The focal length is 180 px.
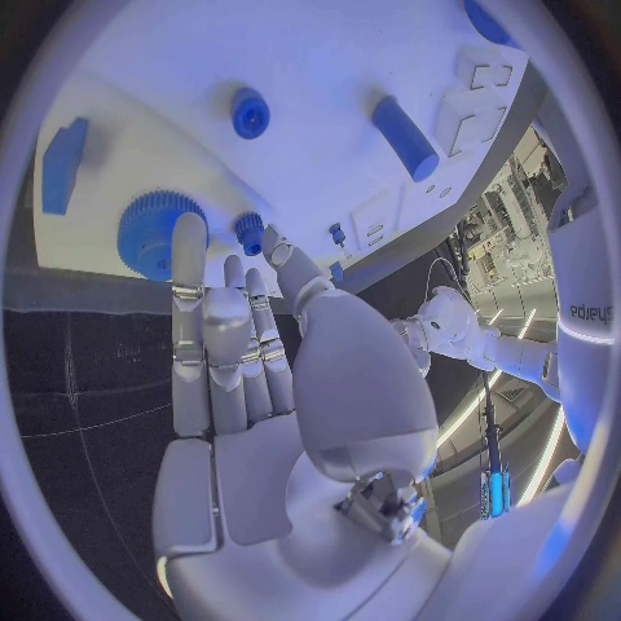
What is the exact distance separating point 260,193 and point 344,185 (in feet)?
0.224

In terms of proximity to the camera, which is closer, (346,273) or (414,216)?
(414,216)

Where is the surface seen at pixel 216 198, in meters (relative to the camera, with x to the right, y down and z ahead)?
(-0.055, -0.056, 0.092)

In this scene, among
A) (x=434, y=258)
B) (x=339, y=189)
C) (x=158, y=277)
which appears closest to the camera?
(x=158, y=277)

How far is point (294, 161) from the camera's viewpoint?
8.3 cm

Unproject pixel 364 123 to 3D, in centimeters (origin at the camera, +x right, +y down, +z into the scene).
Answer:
(3.3, -8.2, 7.1)

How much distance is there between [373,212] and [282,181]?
0.122m

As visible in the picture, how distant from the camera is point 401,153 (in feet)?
0.202

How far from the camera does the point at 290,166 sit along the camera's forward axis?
0.086 m

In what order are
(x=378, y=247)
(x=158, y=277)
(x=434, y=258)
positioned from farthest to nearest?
(x=434, y=258), (x=378, y=247), (x=158, y=277)

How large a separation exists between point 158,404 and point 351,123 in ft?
2.467

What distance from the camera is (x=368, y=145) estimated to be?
0.088 meters

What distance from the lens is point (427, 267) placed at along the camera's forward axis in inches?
25.61

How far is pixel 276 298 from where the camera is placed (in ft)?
1.021

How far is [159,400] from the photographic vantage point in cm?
46.3

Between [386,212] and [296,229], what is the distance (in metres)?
0.113

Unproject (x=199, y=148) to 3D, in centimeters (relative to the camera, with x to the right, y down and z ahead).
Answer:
(-5.0, -6.2, 6.1)

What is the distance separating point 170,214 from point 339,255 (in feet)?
0.756

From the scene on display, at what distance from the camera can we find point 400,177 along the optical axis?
13.1 centimetres

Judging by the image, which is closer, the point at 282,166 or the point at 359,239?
the point at 282,166

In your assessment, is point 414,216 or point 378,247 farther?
point 378,247

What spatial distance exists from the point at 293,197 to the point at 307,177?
0.016 meters

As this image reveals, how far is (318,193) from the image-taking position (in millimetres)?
121
